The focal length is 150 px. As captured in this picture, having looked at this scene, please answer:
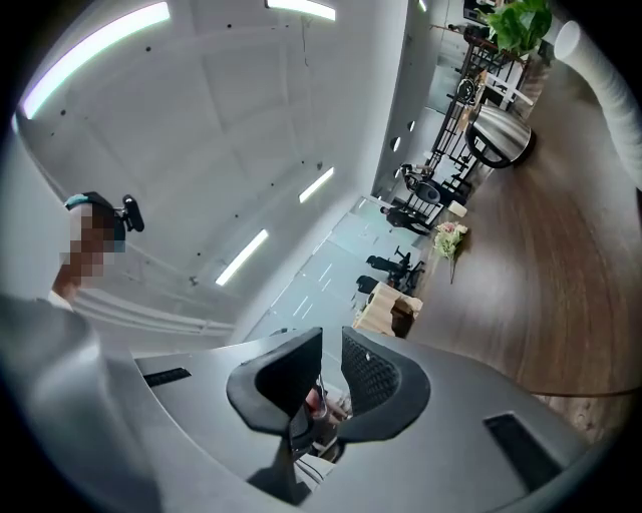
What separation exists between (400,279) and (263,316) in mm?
3107

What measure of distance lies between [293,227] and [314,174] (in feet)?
5.335

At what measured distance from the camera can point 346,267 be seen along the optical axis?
356.0 centimetres

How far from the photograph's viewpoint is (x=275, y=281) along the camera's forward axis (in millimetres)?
3414

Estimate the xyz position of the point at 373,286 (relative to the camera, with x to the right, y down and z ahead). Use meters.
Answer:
(0.843, 0.553, 2.731)

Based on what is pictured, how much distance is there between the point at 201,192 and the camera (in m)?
1.953

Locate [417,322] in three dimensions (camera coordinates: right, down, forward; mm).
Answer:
(377, 278, 559)

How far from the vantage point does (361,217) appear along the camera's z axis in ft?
13.793

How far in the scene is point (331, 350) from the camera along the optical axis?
107.34 inches

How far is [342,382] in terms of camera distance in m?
2.444

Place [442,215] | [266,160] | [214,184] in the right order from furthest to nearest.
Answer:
[442,215]
[266,160]
[214,184]

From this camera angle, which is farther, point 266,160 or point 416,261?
point 416,261

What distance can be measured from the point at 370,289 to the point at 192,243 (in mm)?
3403

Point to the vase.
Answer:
(601,69)

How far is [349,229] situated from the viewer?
13.202ft

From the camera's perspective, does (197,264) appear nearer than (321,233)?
Yes

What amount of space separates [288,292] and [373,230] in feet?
8.758

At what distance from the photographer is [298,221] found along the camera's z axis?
4055 mm
